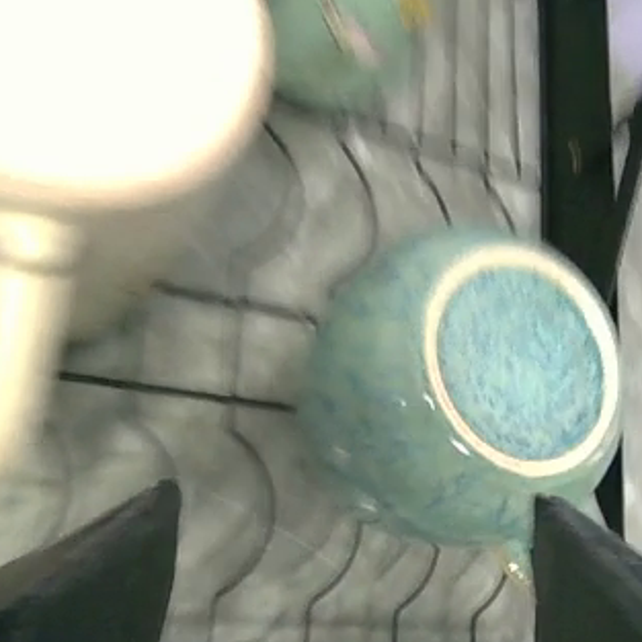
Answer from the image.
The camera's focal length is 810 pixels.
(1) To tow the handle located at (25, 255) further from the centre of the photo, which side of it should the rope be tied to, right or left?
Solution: left
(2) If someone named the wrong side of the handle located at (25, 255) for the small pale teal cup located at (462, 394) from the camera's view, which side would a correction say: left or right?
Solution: right
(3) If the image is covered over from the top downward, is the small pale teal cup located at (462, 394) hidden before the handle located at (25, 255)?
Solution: no
